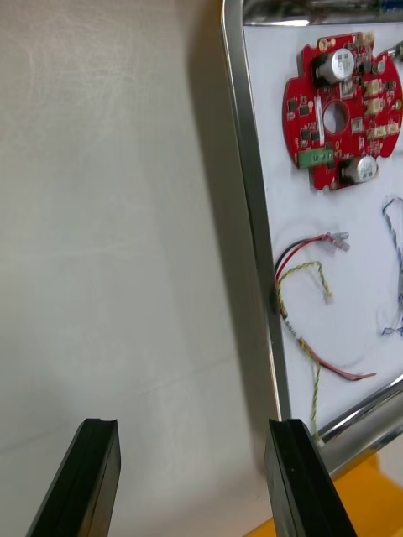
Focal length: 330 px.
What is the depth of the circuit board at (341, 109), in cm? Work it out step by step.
Actual span ~ 8.2 cm
Opposite edges: (338, 36), (346, 185)
Span in pixels = sqrt((346 - 338)**2 + (185 - 36)**2) = 149 px
Distance from the camera = focal length * actual span / span in pixels = 330 * 8.2 / 149 = 18.2 cm
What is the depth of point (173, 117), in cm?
17.6
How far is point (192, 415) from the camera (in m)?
0.224
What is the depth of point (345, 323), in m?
0.257
